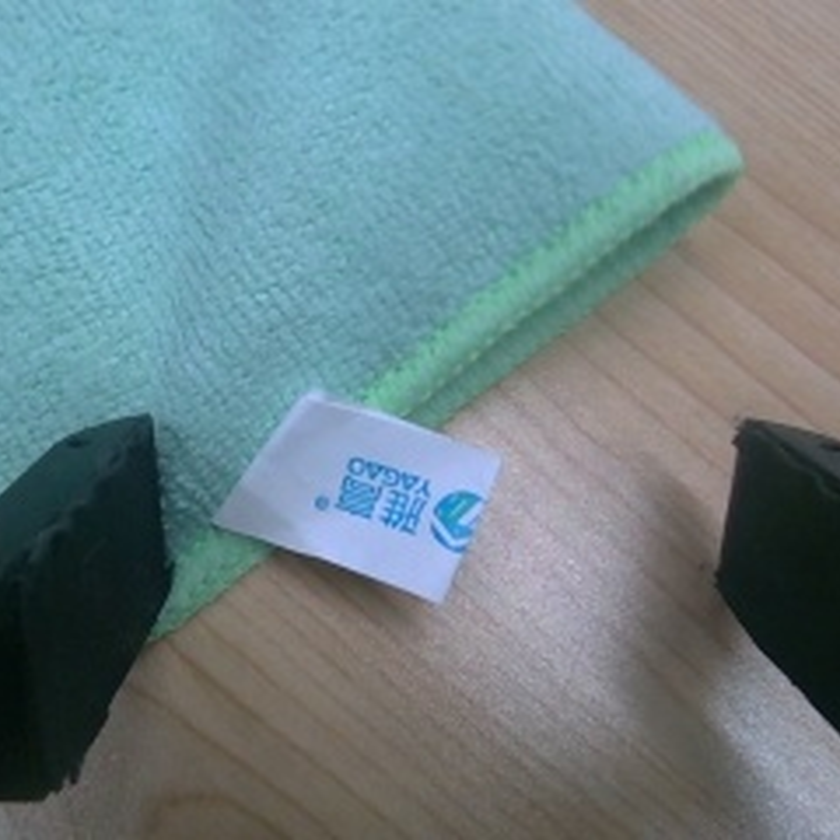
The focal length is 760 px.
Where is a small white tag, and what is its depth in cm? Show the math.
Position in the image: (358, 491)
Endpoints: (258, 455), (473, 530)
Span in pixels = sqrt((473 - 258)**2 + (530 - 455)**2) = 228 px
True span ~ 2.7 cm
Depth = focal length * true span / span in pixels = 760 * 2.7 / 228 = 9.0 cm
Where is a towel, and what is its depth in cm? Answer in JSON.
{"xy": [103, 208], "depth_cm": 10.2}
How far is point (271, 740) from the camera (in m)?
0.10
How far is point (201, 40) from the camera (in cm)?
10.8
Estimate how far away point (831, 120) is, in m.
0.13
